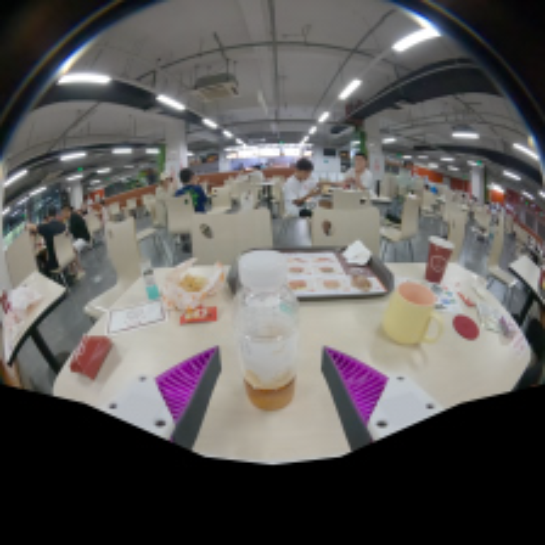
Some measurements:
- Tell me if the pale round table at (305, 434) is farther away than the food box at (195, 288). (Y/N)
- N.
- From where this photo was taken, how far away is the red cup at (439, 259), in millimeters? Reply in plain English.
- The red cup at (439, 259) appears at a camera distance of 468 millimeters.
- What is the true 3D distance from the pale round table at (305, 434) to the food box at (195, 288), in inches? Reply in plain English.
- Measured point to point, the pale round table at (305, 434) and the food box at (195, 288) are 15.0 inches apart.
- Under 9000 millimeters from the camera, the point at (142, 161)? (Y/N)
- Y.
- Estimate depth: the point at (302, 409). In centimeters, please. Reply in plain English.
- From where the picture was taken, the point at (302, 409) is about 24.1 centimeters away.
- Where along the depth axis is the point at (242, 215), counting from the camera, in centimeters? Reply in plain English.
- The point at (242, 215) is at a depth of 85.7 centimeters.
